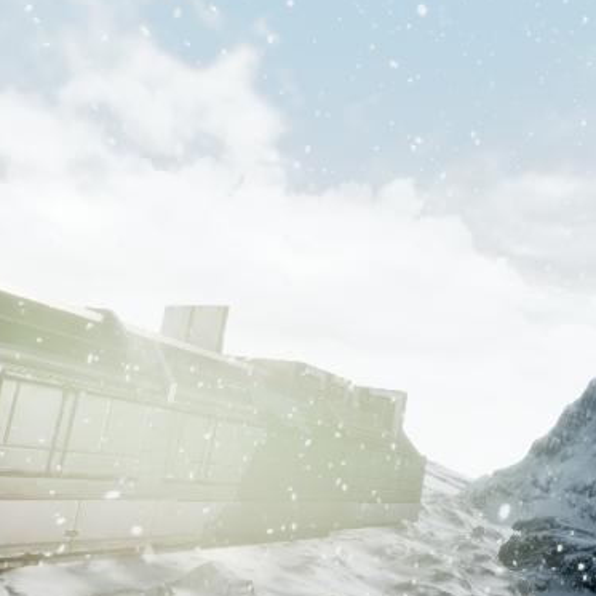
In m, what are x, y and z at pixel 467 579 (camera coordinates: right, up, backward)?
(4.45, -7.64, -13.90)

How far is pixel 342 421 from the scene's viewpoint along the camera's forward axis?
15.0 m

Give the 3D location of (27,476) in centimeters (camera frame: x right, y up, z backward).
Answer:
(-416, -278, -709)

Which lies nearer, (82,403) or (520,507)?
(82,403)

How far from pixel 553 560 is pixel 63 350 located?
17.7m

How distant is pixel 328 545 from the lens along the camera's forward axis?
45.0 ft

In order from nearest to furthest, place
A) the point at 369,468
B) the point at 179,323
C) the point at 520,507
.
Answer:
the point at 369,468 → the point at 179,323 → the point at 520,507

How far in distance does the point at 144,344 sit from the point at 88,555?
175 inches

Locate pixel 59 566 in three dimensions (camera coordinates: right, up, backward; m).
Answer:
(-3.84, -4.37, -7.37)

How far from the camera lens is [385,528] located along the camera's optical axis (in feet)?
60.6

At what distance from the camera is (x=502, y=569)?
651 inches

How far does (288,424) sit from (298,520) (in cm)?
259

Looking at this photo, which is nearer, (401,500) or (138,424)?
(138,424)

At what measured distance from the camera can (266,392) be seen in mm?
14078

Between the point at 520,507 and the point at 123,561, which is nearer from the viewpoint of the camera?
the point at 123,561

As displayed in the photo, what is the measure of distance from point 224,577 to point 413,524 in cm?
1389

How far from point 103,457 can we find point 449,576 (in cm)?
923

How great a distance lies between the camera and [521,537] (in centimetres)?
2028

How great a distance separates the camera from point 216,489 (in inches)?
421

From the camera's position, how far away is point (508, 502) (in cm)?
3198

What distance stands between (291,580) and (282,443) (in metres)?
3.66

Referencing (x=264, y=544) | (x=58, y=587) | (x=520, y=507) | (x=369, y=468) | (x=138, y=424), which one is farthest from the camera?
(x=520, y=507)

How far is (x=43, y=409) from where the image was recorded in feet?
24.1
